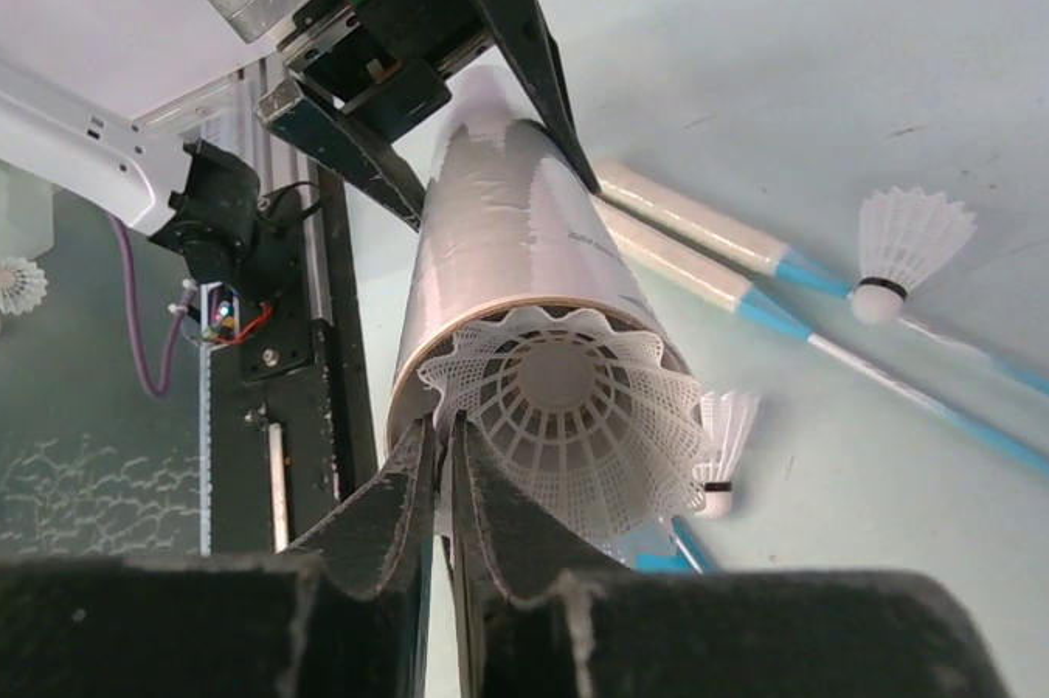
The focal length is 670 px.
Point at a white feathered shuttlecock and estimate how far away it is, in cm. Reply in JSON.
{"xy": [568, 396], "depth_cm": 16.7}
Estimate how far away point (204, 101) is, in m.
0.782
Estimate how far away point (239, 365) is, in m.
0.599
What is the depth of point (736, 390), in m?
0.445
